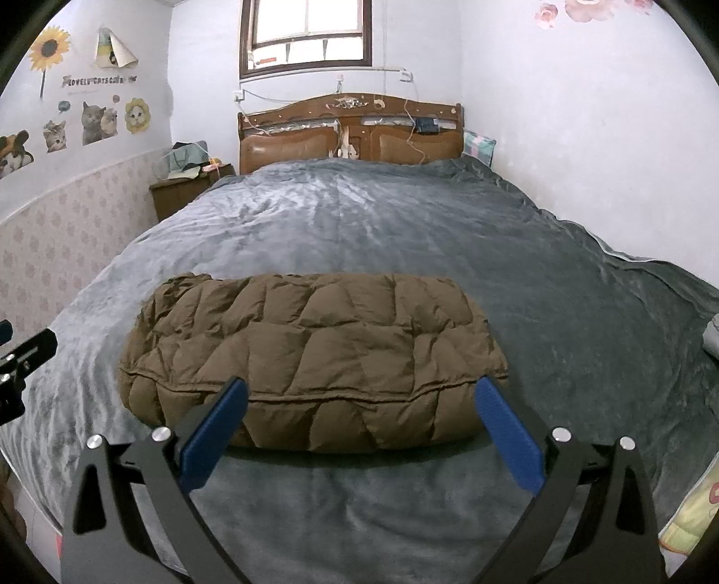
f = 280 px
The grey bedspread at [382, 234] to the wooden headboard at [351, 130], how far? They're about 1622 millimeters apart.
quick check: the point at [361, 134] or the grey bedspread at [382, 234] closer to cam? The grey bedspread at [382, 234], it seems.
need distance the point at [570, 366] to the point at [361, 134] 2137 millimeters or so.
